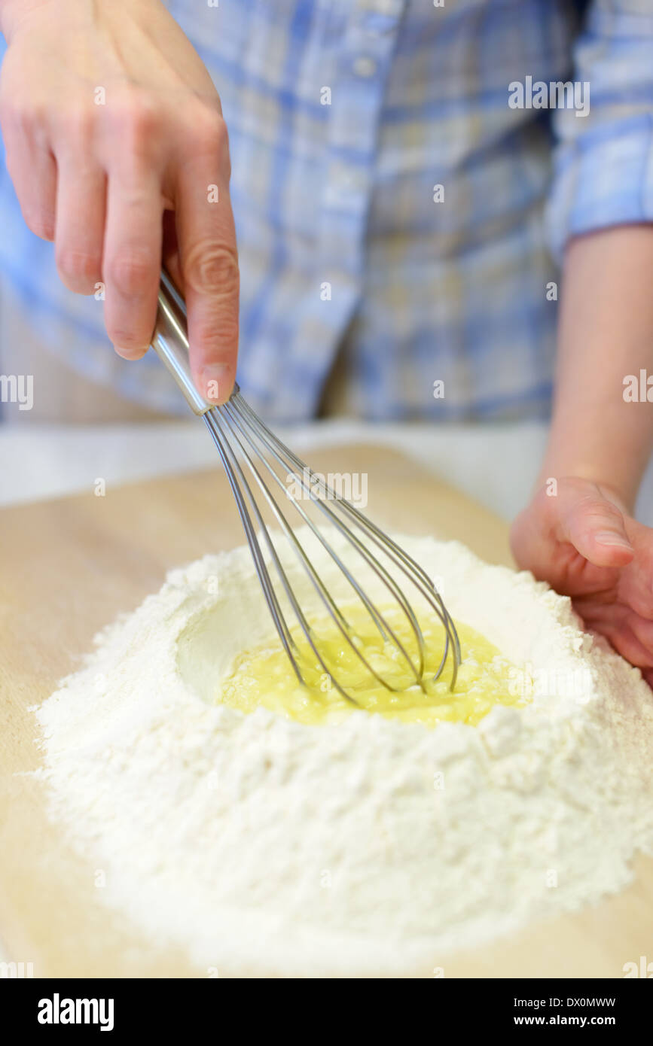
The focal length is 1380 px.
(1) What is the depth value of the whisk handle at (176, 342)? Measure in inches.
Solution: 17.4 in
